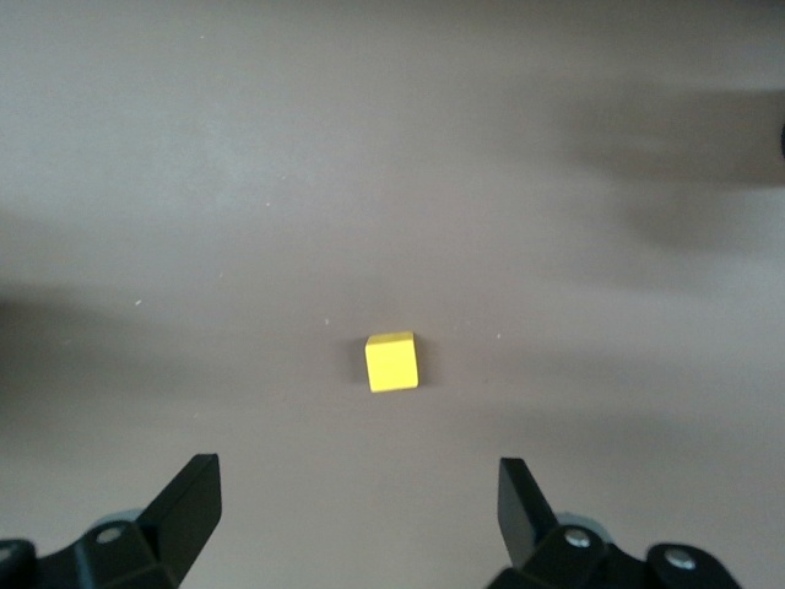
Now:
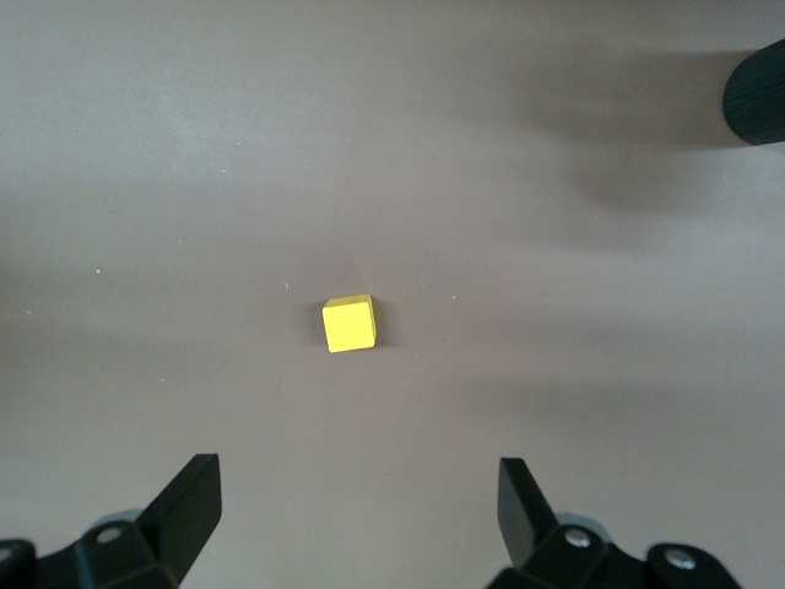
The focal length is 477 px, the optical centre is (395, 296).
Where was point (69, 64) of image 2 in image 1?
[123, 100]
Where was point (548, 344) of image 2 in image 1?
[597, 386]
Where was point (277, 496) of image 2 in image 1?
[309, 540]
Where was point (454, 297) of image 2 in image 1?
[499, 336]
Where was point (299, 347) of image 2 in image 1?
[338, 385]
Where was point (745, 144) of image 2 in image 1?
out of view
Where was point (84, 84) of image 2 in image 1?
[135, 119]
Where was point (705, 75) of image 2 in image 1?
[762, 113]
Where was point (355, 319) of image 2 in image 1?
[398, 358]
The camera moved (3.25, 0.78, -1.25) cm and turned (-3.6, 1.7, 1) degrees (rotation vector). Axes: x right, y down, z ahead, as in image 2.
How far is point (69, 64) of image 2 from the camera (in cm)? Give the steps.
In image 1: (123, 100)
Lens distortion: small
Without the rotation = (123, 100) rotated by (3.6, -1.7, -1) degrees = (92, 65)
Shift in x = 92 − 69 = 23 px
Pixels from centre = 92 − 395 = -303 px
Depth = (focal length × move right − pixels from centre × move ahead) / shift = (477 × 3.25 − (-303) × (-1.25)) / 23 = (1550.25 − 378.75) / 23 = 1171.5 / 23 = 50.9 cm
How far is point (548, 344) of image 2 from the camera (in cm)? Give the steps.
In image 1: (597, 386)
Lens distortion: small
Without the rotation = (597, 386) rotated by (3.6, -1.7, -1) degrees = (580, 351)
Shift in x = 580 − 548 = 32 px
Pixels from centre = 580 − 395 = 185 px
Depth = (focal length × move right − pixels from centre × move ahead) / shift = (477 × 3.25 − 185 × (-1.25)) / 32 = (1550.25 − (-231.25)) / 32 = 1781.5 / 32 = 55.7 cm
